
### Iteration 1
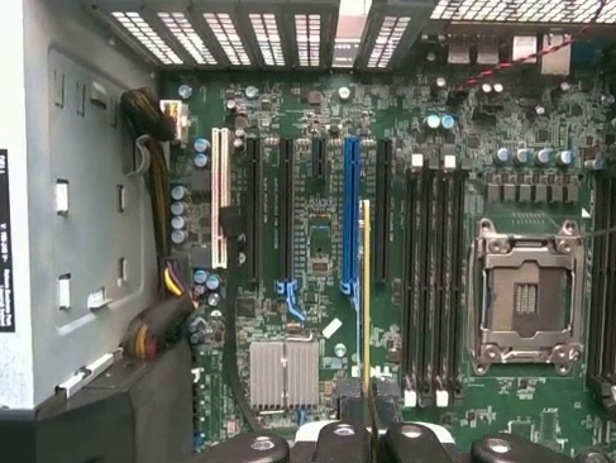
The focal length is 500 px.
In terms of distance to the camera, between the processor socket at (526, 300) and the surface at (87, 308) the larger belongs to the processor socket at (526, 300).
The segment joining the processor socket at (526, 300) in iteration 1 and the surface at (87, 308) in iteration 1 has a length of 0.260m.

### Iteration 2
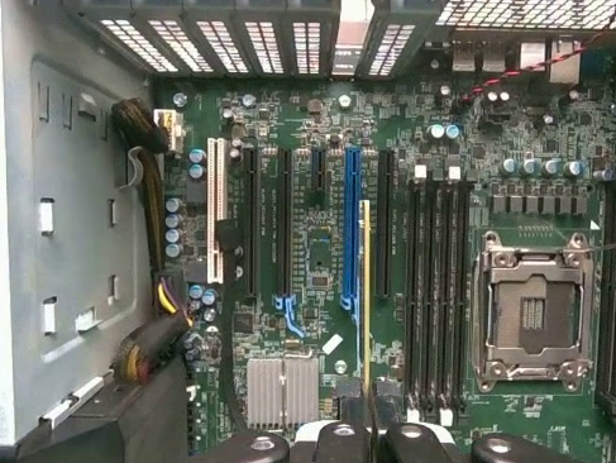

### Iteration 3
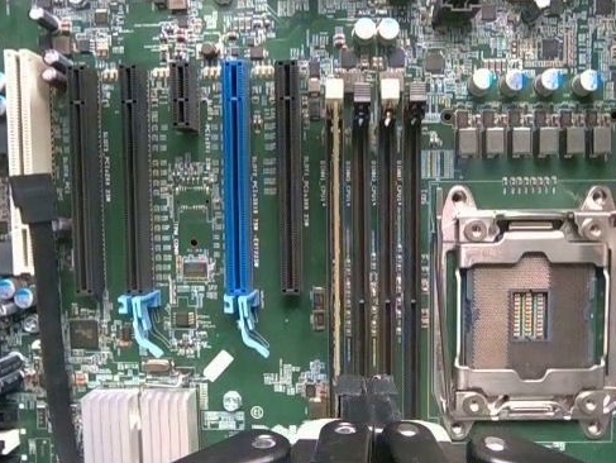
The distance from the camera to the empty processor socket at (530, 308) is 0.197m.

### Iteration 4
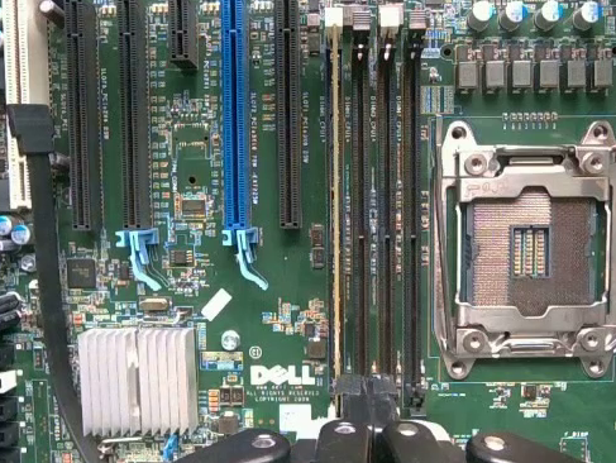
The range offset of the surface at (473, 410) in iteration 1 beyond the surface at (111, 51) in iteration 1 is 0.078m.
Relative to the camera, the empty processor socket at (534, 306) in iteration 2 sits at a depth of 0.308m.
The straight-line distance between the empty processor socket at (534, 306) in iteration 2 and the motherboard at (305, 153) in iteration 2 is 0.173m.
